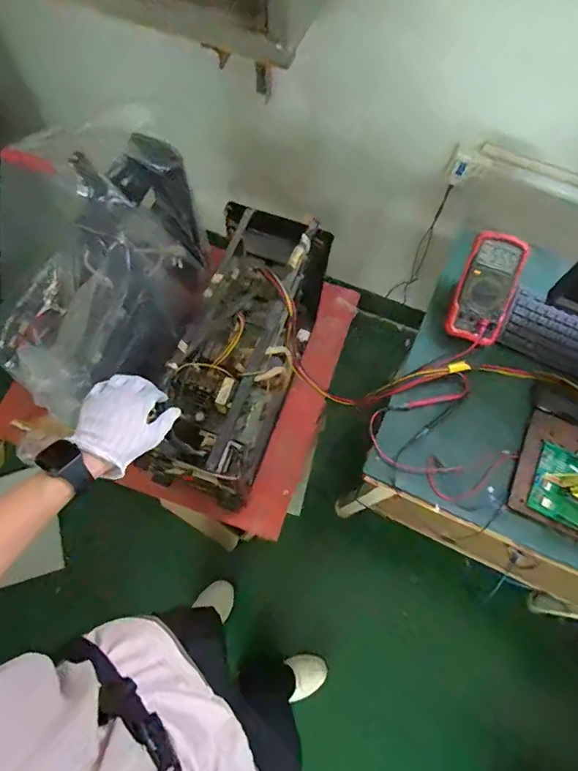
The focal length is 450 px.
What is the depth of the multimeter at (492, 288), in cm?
83.4
